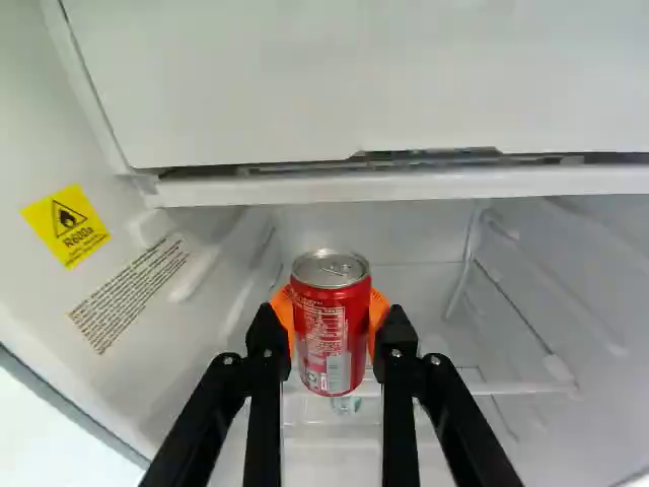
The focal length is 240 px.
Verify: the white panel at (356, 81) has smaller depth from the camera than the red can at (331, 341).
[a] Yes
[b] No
[a] Yes
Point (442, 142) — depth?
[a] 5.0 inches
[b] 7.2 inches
[a] 5.0 inches
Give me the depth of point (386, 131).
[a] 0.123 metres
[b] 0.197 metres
[a] 0.123 metres
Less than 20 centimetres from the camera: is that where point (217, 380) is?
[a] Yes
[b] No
[a] Yes
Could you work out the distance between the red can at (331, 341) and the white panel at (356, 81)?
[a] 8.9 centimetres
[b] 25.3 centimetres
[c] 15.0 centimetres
[c] 15.0 centimetres
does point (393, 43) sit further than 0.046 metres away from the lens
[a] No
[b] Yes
[b] Yes
